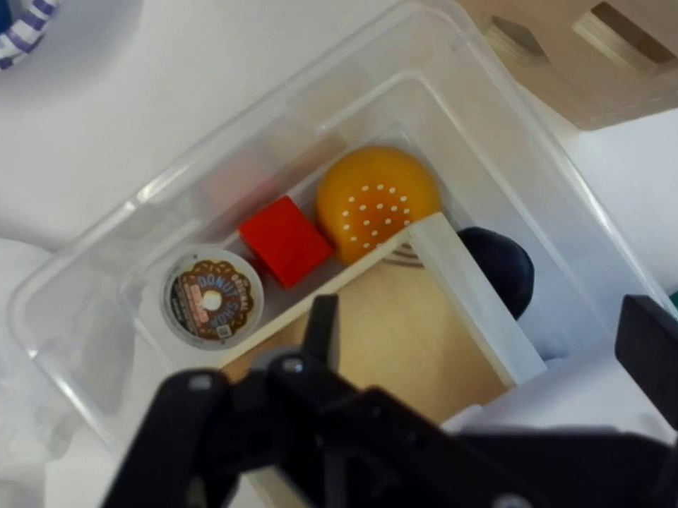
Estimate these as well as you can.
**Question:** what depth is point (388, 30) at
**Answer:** It's about 18.4 cm away.

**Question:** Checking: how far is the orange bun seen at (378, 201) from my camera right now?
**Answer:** Somewhere near 26.8 cm.

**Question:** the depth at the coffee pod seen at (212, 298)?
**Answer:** I'd say 24.7 cm.

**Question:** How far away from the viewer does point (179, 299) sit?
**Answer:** Close to 24.8 cm.

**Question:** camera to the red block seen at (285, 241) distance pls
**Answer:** I'd estimate 25.9 cm.

